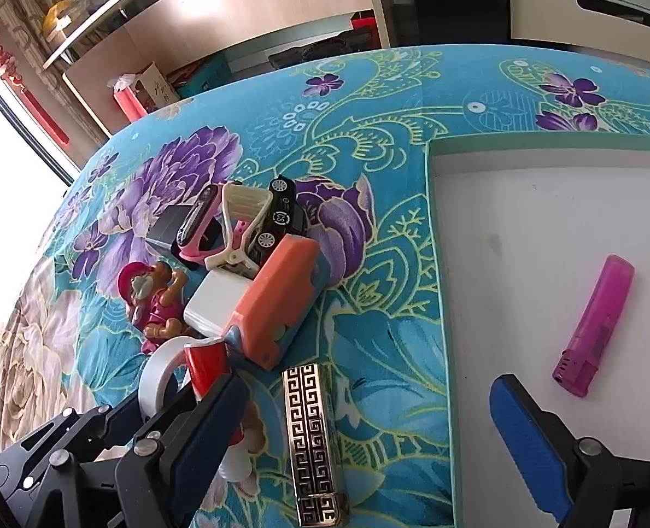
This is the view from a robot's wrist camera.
Q: Quick one: the surface at (338, 154) nearer the lens than the surface at (259, 67)?
A: yes
Q: Is the surface at (462, 157) nearer to the point the photo was taken from than the surface at (374, 410)?
A: no
Q: I want the one farther from the camera, the surface at (332, 174) or the surface at (151, 162).
A: the surface at (151, 162)
Q: The surface at (315, 516) — depth? [cm]
A: 11.6 centimeters
Q: What's the 3D distance the surface at (151, 162) to the surface at (338, 154)? [cm]
A: 25.4 centimeters
